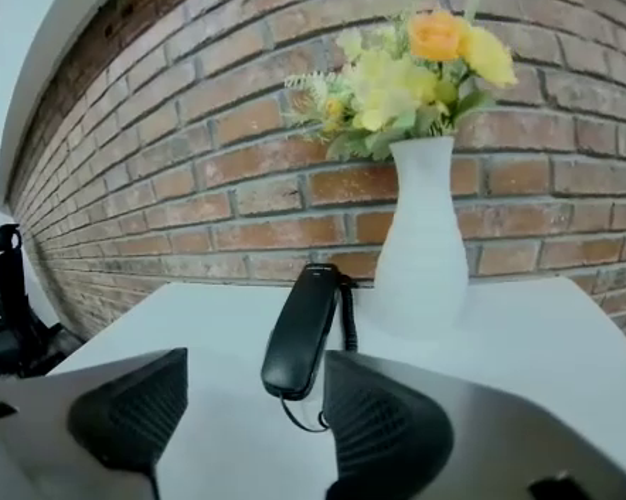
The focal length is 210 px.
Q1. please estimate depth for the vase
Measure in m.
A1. approx. 0.200 metres

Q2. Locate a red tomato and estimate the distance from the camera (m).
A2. This photo doesn't show any red tomato.

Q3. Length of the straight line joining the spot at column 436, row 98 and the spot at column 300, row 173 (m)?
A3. approx. 0.192 metres

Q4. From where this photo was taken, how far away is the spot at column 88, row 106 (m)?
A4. approx. 0.271 metres

